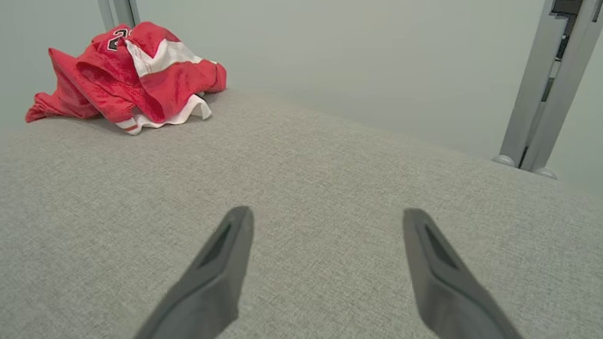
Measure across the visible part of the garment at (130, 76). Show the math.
Real size ≈ 21.0 cm
Edge pixels: (53, 67), (225, 89)
Size in pixels = √((225 − 53)² + (89 − 67)²) = 173 px
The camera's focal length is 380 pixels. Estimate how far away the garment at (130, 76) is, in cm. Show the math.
Distance from the camera = focal length × real size ÷ size in pixels = 380 × 21.0 ÷ 173 = 46.1 cm
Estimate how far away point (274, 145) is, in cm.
38.8
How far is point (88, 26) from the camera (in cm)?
94.6
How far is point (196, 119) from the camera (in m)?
0.446
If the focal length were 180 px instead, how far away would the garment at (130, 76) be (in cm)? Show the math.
Distance from the camera = focal length × real size ÷ size in pixels = 180 × 21.0 ÷ 173 = 21.8 cm
